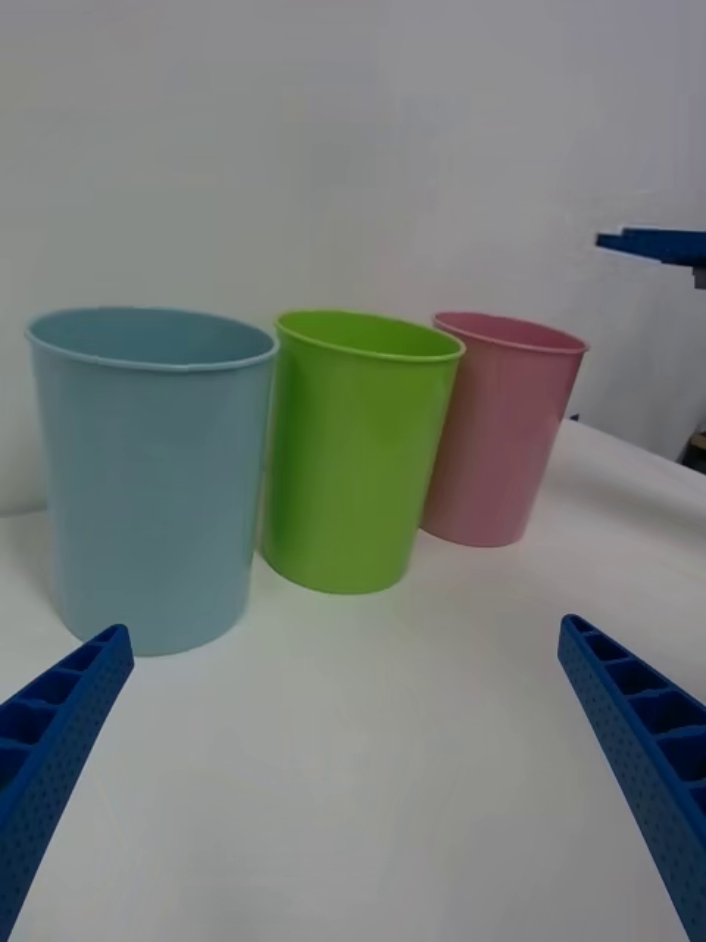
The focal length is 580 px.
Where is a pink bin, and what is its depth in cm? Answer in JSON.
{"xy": [508, 401], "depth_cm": 52.2}
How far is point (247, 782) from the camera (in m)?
0.33
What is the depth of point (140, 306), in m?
0.50
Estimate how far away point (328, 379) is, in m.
0.43
